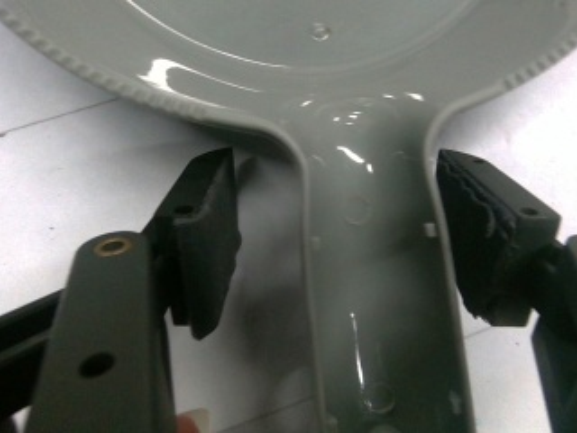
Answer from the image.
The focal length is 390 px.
I need to know: is the spot at (x=201, y=29) over 14 cm from the camera? Answer: nope
Checking: how far is the spot at (x=199, y=136) from the spot at (x=220, y=165)? Answer: 2.0 cm
What's the distance from my viewpoint to the spot at (x=27, y=224)? Answer: 10.2 cm
For the log: distance between the spot at (x=27, y=224) and the spot at (x=40, y=172)? Answer: 1.4 cm
